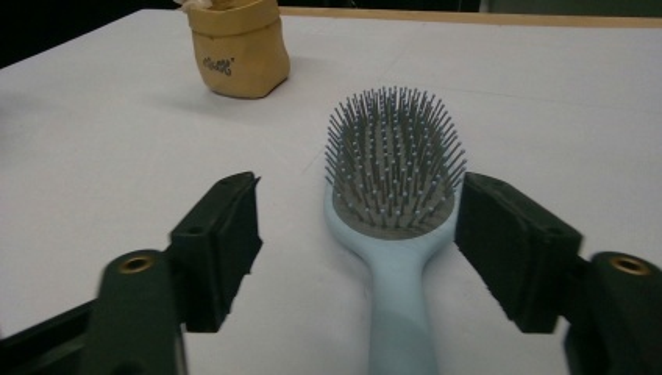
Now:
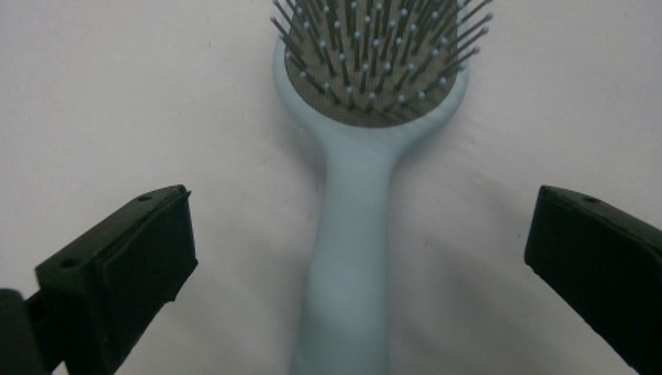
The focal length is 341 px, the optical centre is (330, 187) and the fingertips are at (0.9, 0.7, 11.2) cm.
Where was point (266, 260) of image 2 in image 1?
[329, 356]
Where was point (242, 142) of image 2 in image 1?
[303, 266]
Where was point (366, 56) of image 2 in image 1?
[390, 192]
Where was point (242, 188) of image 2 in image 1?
[305, 300]
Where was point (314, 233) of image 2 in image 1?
[368, 331]
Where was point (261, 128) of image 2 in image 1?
[316, 255]
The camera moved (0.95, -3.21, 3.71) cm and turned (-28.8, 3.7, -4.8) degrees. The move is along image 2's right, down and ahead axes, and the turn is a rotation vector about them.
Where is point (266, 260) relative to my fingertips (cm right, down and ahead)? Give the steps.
Same point in image 1: (329, 356)
Lens distortion: small
With the camera's turn undone = (329, 356) rotated by (28.8, -3.7, 4.8) degrees = (302, 171)
Shift in y = 171 − 260 = -89 px
Pixels from centre = 171 − 187 = -16 px
Depth = (focal length × move down − pixels from centre × move ahead) ÷ shift = (341 × (-3.21) − (-16) × 3.71) ÷ (-89) = (-1094.61 − (-59.36)) ÷ (-89) = -1035.25 ÷ (-89) = 11.6 cm
Right of the camera = (x − centre x) × depth ÷ focal length = (266 − 330) × 11.6 ÷ 341 = -2.2 cm
Down from the camera = (y − centre y) × depth ÷ focal length = (260 − 187) × 11.6 ÷ 341 = 2.5 cm
From the fingertips = (right, down, depth) − fingertips = (-2.2, 2.5, 11.6) − (0.9, 0.7, 11.2) = (-3.1, 1.8, 0.4) cm
Would closing now pinch that exact spot? no
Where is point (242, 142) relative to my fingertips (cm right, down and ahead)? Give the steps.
Same point in image 1: (303, 266)
Lens distortion: small
With the camera's turn undone = (303, 266) rotated by (28.8, -3.7, 4.8) degrees = (280, 87)
Shift in y = 87 − 142 = -55 px
Pixels from centre = 87 − 187 = -100 px
Depth = (focal length × move down − pixels from centre × move ahead) ÷ shift = (341 × (-3.21) − (-100) × 3.71) ÷ (-55) = (-1094.61 − (-371)) ÷ (-55) = -723.61 ÷ (-55) = 13.2 cm
Right of the camera = (x − centre x) × depth ÷ focal length = (242 − 330) × 13.2 ÷ 341 = -3.4 cm
Down from the camera = (y − centre y) × depth ÷ focal length = (142 − 187) × 13.2 ÷ 341 = -1.7 cm
From the fingertips = (right, down, depth) − fingertips = (-3.4, -1.7, 13.2) − (0.9, 0.7, 11.2) = (-4.3, -2.4, 2.0) cm
Would closing now pinch that exact spot? no
